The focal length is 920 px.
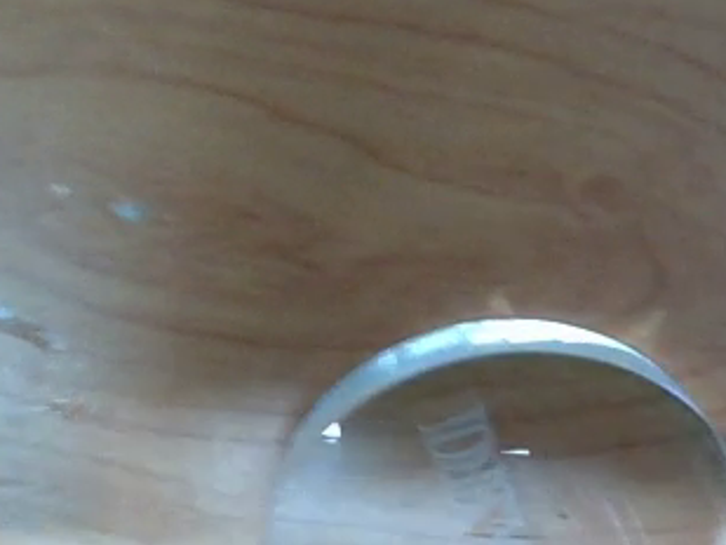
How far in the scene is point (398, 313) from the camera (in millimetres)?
108

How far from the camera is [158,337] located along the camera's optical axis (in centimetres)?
10.8

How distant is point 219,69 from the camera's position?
100mm

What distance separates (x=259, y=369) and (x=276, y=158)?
2.5cm

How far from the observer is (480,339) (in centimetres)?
10.6

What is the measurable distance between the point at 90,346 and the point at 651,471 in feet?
0.225

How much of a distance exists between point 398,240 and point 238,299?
0.064ft

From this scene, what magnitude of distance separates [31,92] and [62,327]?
0.086 ft

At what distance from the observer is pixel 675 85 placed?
0.329 feet

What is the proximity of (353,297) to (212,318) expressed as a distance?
0.016 m

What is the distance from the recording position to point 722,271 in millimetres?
106

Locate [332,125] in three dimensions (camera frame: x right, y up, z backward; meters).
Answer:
(-0.003, 0.015, -0.102)

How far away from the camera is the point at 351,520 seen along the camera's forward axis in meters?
0.110

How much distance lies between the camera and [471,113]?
101 millimetres

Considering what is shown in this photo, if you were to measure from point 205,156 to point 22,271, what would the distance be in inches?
0.98

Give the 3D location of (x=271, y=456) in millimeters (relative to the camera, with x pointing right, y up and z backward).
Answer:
(-11, -23, -113)

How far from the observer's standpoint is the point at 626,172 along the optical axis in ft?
0.338

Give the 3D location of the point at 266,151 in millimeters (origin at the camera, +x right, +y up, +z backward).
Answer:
(-10, 13, -102)
